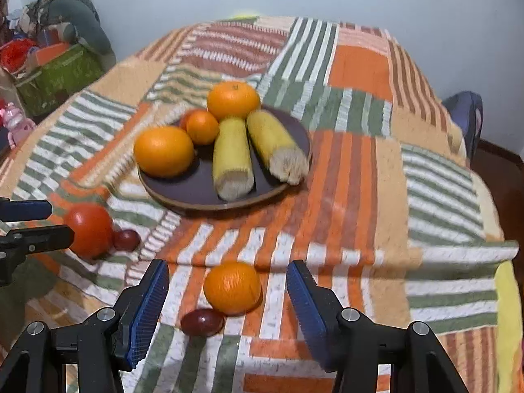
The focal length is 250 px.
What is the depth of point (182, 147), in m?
0.241
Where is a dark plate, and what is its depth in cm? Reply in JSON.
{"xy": [191, 190], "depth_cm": 24.1}
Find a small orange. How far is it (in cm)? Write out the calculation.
Position in the image: (232, 286)
Edges: (204, 292), (260, 284)
Size in the image = √((260 − 204)² + (292 − 284)²) = 57 px
True size ≈ 3.6 cm
Distance = focal length × true size ÷ size in the image = 250 × 3.6 ÷ 57 = 15.8 cm
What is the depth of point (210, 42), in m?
0.422
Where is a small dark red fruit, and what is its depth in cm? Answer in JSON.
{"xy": [205, 321], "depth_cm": 14.6}
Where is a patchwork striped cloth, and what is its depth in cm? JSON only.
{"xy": [391, 222], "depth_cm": 18.7}
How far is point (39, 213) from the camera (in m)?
0.183
